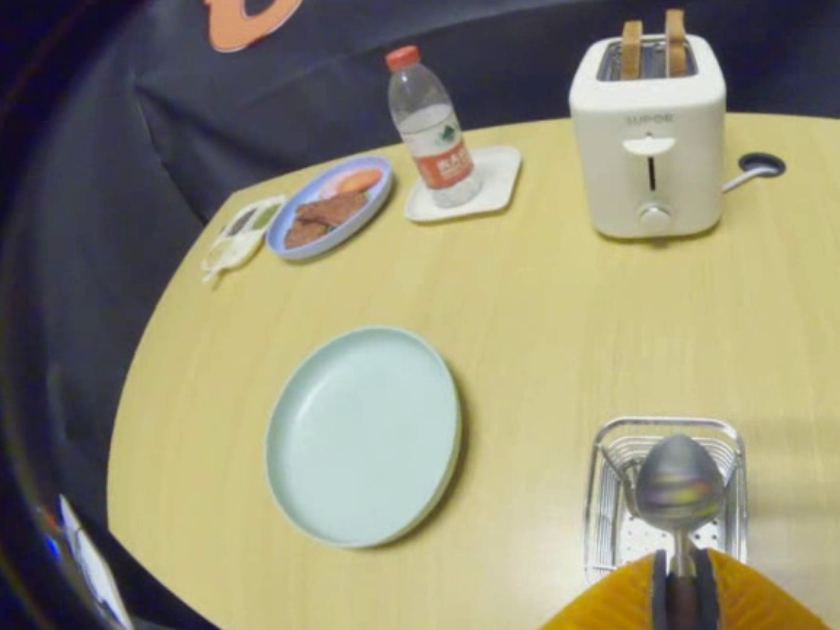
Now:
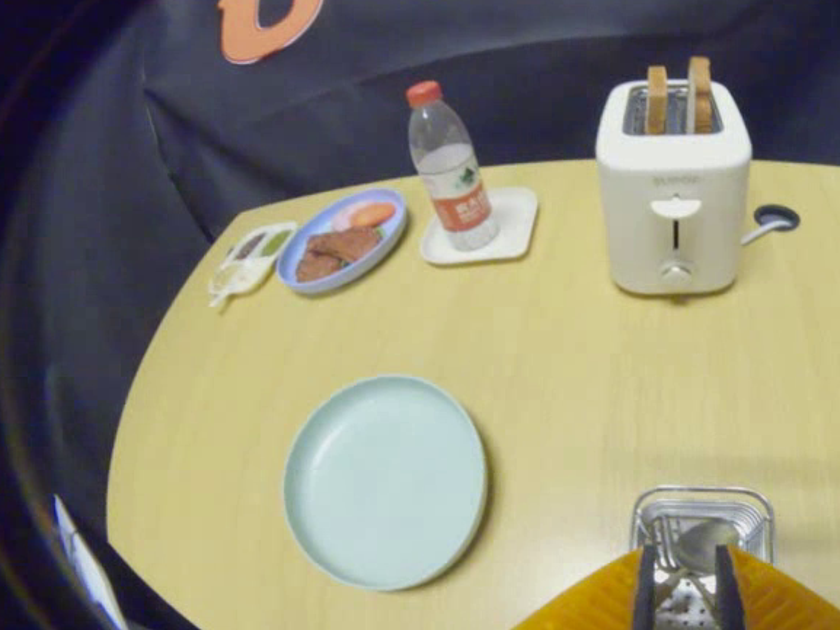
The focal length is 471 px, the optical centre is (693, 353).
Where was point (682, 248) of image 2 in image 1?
[659, 189]
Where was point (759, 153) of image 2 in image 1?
[739, 100]
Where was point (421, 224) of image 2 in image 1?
[406, 187]
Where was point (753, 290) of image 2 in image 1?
[736, 233]
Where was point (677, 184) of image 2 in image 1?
[650, 123]
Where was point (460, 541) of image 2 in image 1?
[434, 492]
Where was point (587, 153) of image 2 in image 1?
[565, 106]
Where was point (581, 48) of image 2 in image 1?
[563, 13]
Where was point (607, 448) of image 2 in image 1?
[584, 393]
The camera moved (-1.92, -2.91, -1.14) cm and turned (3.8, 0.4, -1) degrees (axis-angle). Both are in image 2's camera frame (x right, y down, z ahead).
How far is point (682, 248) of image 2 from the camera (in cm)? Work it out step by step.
Match in image 1: (659, 189)
Lens distortion: too large to triangulate
Depth ≈ 38.9 cm
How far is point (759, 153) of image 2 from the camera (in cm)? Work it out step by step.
Match in image 1: (739, 100)
Lens distortion: too large to triangulate
Depth ≈ 69.0 cm
